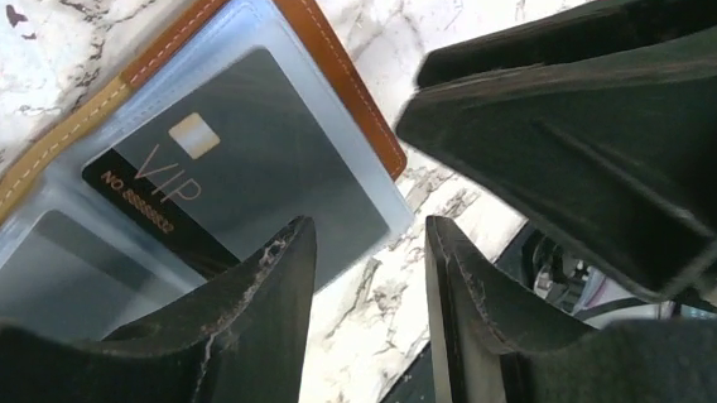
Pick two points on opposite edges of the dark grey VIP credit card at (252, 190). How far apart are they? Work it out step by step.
Physical span ≈ 5.5 cm
Edges: (171, 248), (327, 138)
Apparent span = √((327 - 171)² + (248 - 138)²) = 191 px
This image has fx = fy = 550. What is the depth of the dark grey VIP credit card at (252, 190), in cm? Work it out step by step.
Distance from the camera = focal length · physical span / apparent span = 550 · 5.5 / 191 = 15.8 cm
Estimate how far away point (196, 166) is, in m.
0.14
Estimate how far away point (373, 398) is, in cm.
26.2
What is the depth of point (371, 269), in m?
0.24
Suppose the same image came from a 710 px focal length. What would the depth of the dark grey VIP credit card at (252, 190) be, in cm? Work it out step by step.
Distance from the camera = focal length · physical span / apparent span = 710 · 5.5 / 191 = 20.4 cm
